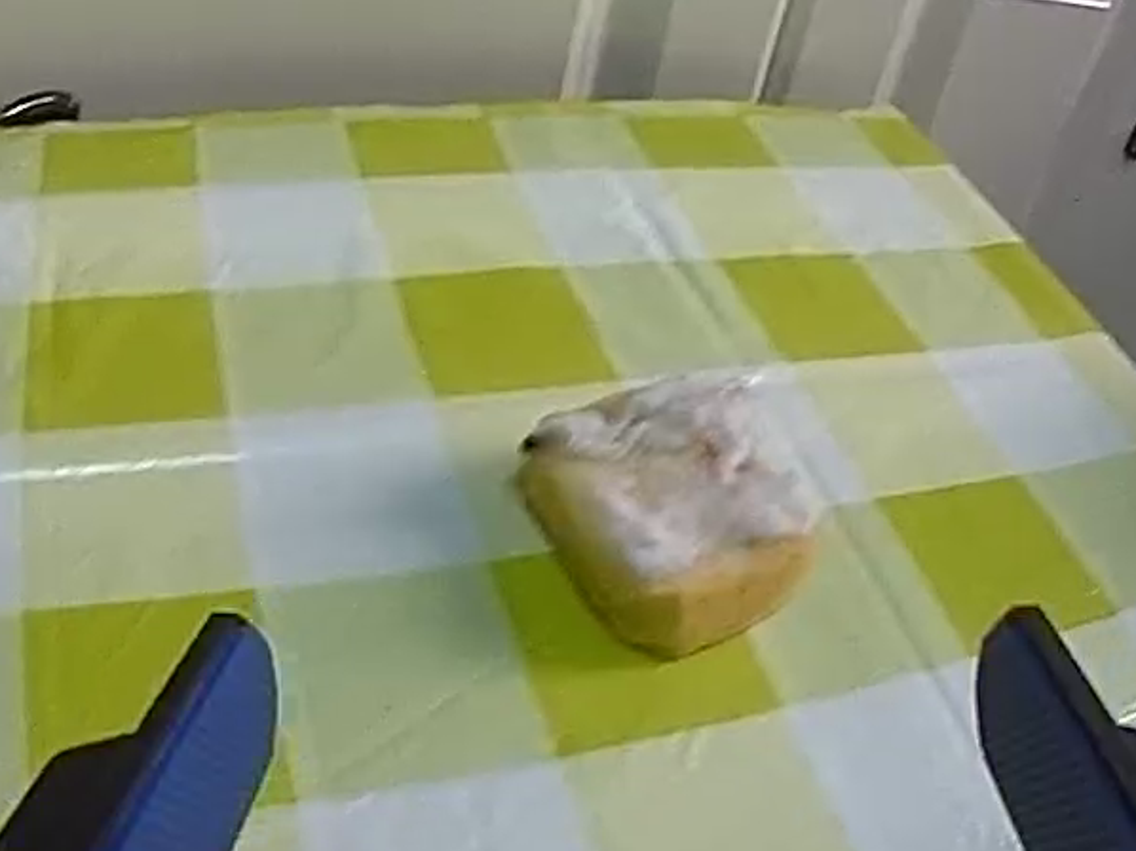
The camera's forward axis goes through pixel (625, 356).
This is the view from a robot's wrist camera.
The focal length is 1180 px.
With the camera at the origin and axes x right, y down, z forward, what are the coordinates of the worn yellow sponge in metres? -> (0.007, 0.037, 0.276)
